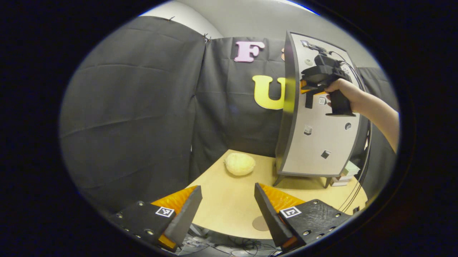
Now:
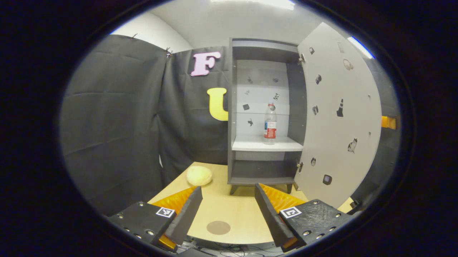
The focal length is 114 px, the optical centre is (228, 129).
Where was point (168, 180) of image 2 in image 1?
[196, 168]
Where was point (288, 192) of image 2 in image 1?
[324, 187]
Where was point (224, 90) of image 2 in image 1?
[270, 78]
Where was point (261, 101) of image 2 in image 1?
hidden
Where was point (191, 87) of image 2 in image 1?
[235, 72]
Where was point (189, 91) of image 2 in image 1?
[233, 75]
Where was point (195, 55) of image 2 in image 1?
[238, 43]
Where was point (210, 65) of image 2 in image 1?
[255, 54]
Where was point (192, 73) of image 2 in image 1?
[236, 59]
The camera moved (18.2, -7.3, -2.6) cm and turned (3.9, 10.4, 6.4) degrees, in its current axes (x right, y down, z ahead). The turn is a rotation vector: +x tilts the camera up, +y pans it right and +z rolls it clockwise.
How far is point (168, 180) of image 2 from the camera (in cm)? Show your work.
In image 1: (196, 168)
Lens distortion: too large to triangulate
Depth by eye ≈ 105.4 cm
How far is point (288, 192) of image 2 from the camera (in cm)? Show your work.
In image 1: (324, 187)
Lens distortion: too large to triangulate
Depth by eye ≈ 54.5 cm
